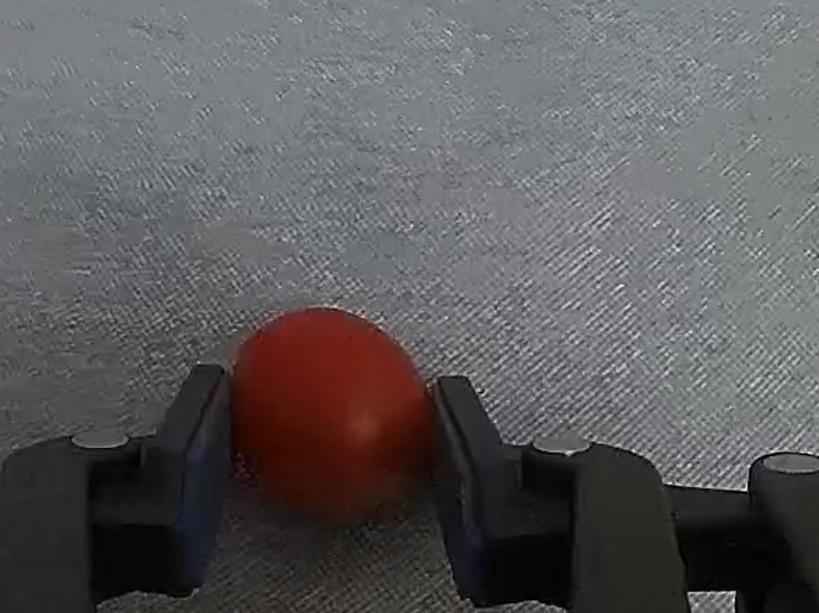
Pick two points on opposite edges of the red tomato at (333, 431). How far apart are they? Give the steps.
Actual size ≈ 3.0 cm
Endpoints: (333, 309), (333, 519)
Apparent size = 519 - 309 = 210 px
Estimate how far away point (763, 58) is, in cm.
20.7
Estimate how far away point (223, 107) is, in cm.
21.2
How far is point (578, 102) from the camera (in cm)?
20.5
